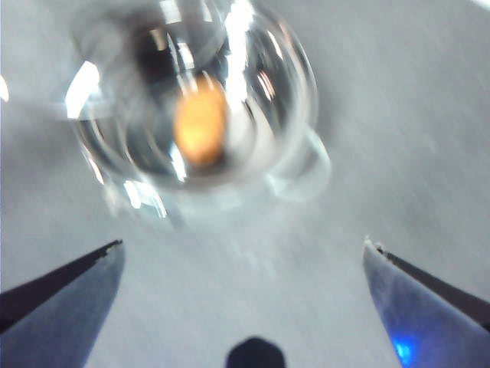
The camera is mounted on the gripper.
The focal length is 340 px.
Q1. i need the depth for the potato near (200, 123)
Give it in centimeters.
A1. 38.3

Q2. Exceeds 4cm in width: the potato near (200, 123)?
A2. yes

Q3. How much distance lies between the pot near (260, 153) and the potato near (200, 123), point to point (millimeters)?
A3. 89

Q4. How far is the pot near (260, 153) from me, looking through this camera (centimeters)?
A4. 43.3

